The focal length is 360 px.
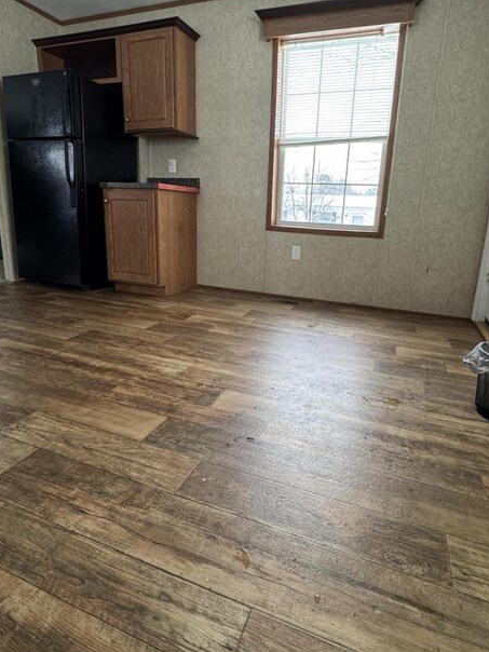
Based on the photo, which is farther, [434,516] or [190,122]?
[190,122]

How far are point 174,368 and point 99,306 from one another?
1.33 meters

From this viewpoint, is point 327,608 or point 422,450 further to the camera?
point 422,450

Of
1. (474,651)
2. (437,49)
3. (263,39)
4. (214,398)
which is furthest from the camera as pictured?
(263,39)

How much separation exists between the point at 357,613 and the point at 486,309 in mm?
2442

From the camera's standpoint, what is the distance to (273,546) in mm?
917

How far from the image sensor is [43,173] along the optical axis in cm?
305

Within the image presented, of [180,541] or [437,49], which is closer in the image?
[180,541]

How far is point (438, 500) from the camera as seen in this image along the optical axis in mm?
1050

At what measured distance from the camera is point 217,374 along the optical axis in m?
1.79

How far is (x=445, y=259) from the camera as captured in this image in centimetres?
263

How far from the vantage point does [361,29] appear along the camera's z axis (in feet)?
7.88

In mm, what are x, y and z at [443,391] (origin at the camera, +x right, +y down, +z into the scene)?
(910, 288, 1645)

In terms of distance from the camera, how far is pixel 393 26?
7.61 feet

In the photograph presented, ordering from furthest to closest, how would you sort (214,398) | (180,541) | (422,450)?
(214,398) → (422,450) → (180,541)

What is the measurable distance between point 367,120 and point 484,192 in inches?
39.4

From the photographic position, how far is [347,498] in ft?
3.47

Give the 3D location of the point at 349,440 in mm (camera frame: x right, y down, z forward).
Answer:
(373, 396, 1302)

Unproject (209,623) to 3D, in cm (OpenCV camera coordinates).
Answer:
(-6, 57, 76)

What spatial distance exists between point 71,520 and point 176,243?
8.22 ft

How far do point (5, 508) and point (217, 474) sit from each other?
56 cm

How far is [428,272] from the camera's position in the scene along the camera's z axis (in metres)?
2.70

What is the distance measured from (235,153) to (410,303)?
1942mm
